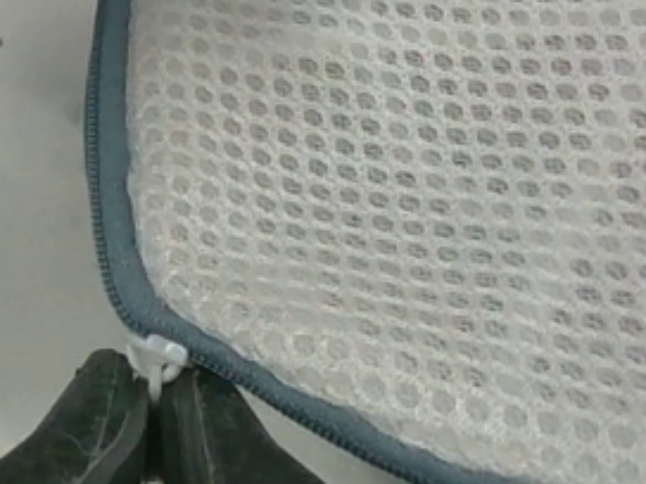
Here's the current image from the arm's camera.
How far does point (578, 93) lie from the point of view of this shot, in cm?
Approximately 15.6 cm.
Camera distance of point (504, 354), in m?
Close to 0.141 m.
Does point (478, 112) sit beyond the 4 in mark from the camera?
yes
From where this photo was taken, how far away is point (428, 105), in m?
I'd say 0.154 m.
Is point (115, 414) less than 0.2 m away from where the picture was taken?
yes
